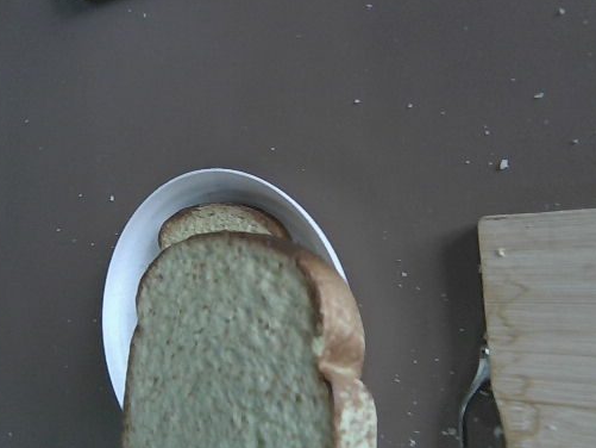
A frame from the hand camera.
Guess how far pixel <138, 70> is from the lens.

423 mm

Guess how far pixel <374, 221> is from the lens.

317 mm

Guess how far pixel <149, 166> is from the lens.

414 mm

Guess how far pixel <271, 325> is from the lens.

190 mm

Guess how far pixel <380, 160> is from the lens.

316 mm

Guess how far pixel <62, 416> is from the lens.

462 mm

